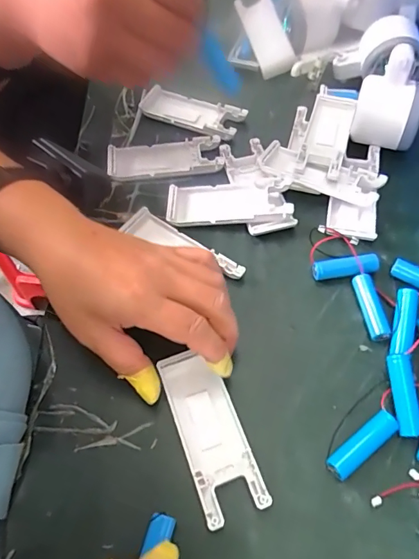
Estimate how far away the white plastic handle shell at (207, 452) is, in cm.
28.0
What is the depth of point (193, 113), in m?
0.431
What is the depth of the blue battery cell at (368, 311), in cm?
32.1
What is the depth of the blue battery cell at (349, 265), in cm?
33.6
